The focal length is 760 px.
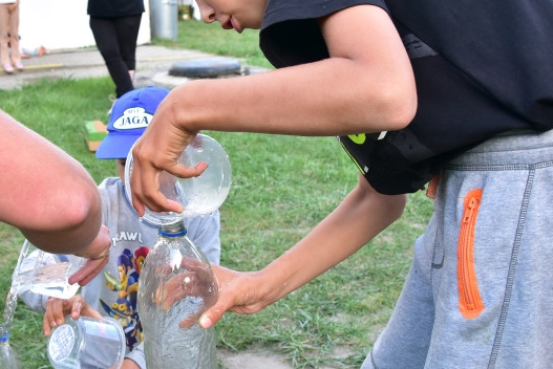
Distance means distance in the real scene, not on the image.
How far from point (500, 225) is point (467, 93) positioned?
0.84ft

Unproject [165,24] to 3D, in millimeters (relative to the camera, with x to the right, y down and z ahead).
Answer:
(-2050, -2954, 13727)

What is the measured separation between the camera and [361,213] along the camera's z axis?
1936 millimetres

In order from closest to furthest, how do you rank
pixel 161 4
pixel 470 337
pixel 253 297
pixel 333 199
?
pixel 470 337 < pixel 253 297 < pixel 333 199 < pixel 161 4

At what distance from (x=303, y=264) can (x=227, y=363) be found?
1387 mm

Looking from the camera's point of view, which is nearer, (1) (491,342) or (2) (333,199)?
(1) (491,342)

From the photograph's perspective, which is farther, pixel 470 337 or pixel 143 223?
pixel 143 223

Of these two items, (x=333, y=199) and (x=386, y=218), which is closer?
(x=386, y=218)

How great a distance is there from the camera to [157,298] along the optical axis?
210cm

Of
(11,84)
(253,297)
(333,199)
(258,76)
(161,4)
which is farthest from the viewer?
(161,4)

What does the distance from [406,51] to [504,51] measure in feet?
0.62

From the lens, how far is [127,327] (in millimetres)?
2727

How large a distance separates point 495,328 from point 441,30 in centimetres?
57

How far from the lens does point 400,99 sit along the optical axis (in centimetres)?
122

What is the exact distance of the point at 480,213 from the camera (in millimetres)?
1487

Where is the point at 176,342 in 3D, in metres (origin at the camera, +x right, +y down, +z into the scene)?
(-0.29, 0.46, 2.22)

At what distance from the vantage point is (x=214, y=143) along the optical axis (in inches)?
83.7

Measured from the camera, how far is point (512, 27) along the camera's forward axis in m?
1.42

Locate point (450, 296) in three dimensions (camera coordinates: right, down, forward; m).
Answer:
(0.34, 0.22, 1.53)

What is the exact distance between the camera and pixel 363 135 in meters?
1.62

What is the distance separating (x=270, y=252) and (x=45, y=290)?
1.88m

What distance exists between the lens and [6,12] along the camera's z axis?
1066 cm

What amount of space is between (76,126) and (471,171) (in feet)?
18.9
